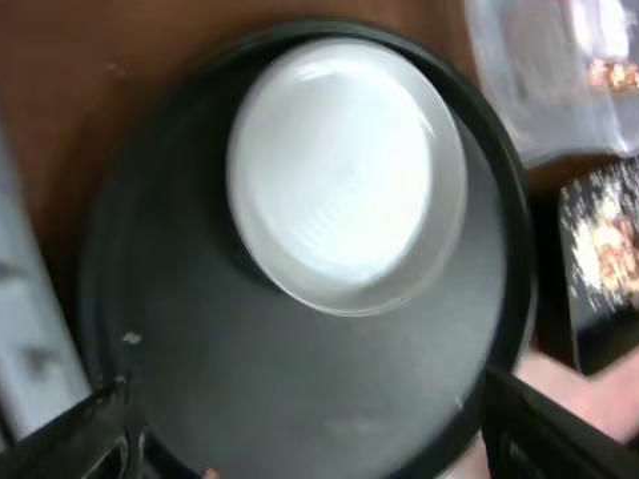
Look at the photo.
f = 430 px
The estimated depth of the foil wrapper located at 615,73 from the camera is 416 mm.
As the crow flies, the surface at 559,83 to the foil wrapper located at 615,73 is 159 mm.
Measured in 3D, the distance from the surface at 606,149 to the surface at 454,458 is 270 mm.
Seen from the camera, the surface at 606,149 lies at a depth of 305 mm.
